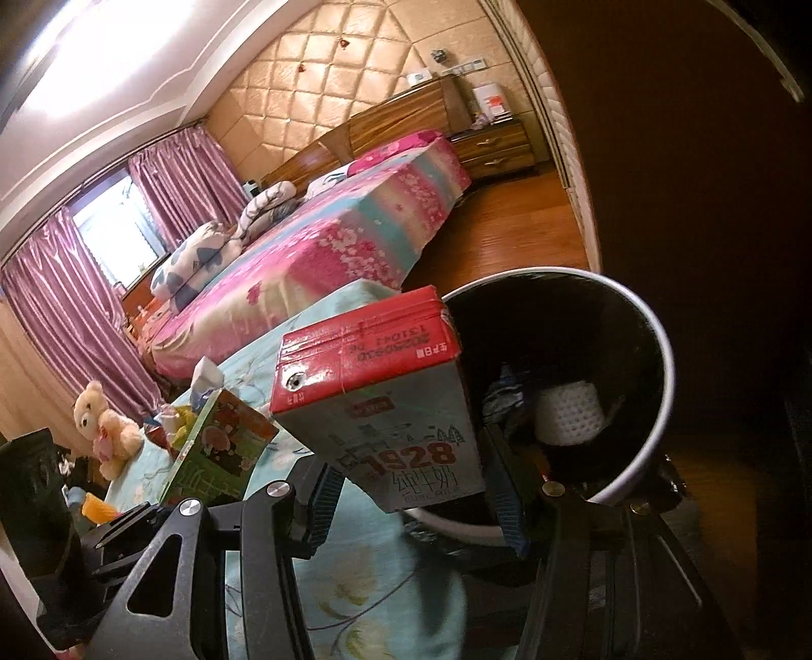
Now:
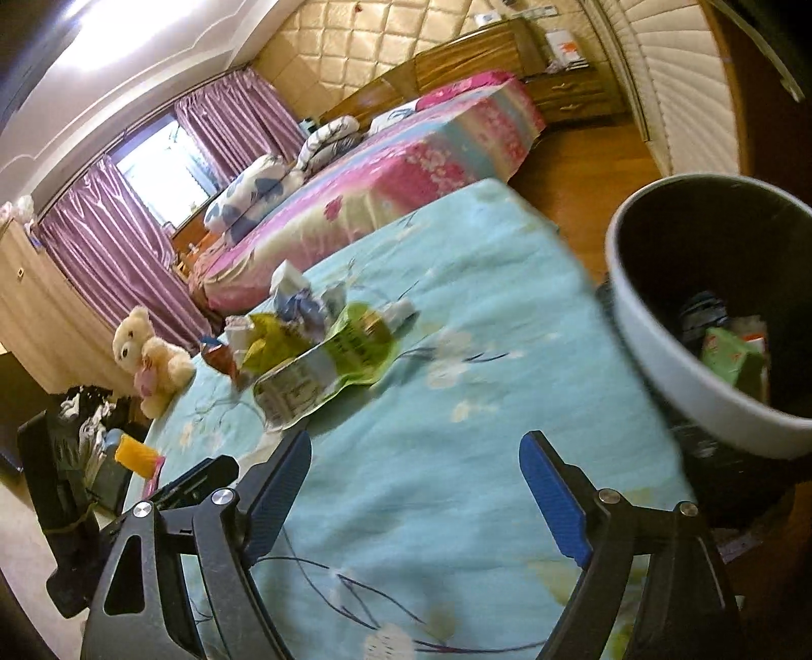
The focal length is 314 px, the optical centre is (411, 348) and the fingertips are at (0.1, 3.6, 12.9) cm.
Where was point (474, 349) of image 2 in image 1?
[298, 444]
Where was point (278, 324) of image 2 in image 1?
[194, 416]
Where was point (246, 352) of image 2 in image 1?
[175, 435]
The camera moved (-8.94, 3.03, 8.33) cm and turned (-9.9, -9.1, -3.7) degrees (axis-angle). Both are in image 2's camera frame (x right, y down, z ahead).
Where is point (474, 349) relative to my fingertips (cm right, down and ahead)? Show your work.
Match in image 1: (298, 444)
Lens distortion: too large to triangulate
Depth by eye ≈ 17.0 cm
Right of the camera = (x - centre x) * depth / focal length = (474 - 411) * 17.0 / 314 = 3.4 cm
Down from the camera = (y - centre y) * depth / focal length = (349 - 348) * 17.0 / 314 = 0.1 cm
From the fingertips = (right, down, depth) - fingertips = (3.4, 0.1, 17.0) - (0.1, 3.6, 12.9) = (3.3, -3.5, 4.1) cm
Between the fingers? no
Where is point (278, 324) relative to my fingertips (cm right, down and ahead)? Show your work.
Match in image 1: (194, 416)
Lens distortion: too large to triangulate
Depth by eye ≈ 25.7 cm
Right of the camera ≈ -11.7 cm
Down from the camera ≈ -2.1 cm
From the fingertips = (right, down, depth) - fingertips = (-11.7, -2.1, 25.7) - (0.1, 3.6, 12.9) = (-11.8, -5.7, 12.8) cm
Between the fingers? no
